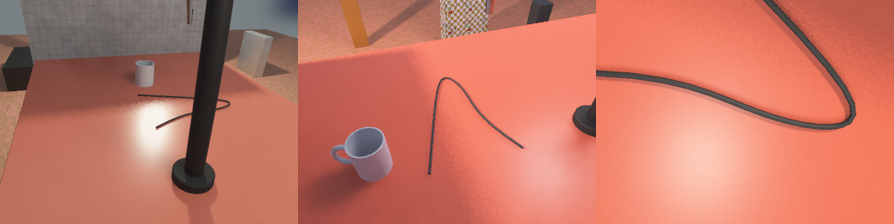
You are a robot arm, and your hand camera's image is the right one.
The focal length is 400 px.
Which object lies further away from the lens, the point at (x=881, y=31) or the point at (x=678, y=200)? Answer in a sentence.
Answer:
Of the point at (x=881, y=31) and the point at (x=678, y=200), the one farther from the camera is the point at (x=678, y=200).
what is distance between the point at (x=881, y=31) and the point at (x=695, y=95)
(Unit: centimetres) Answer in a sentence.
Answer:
A straight line from the point at (x=881, y=31) to the point at (x=695, y=95) would be 18.3 cm long.
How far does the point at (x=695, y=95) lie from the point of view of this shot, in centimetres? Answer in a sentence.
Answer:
The distance between the lens and the point at (x=695, y=95) is 39.0 cm.
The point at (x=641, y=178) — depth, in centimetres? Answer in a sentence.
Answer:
The picture puts the point at (x=641, y=178) at a depth of 43.2 cm.
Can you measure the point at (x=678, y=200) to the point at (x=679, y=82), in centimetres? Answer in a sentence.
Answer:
The vector from the point at (x=678, y=200) to the point at (x=679, y=82) has a length of 14.5 cm.
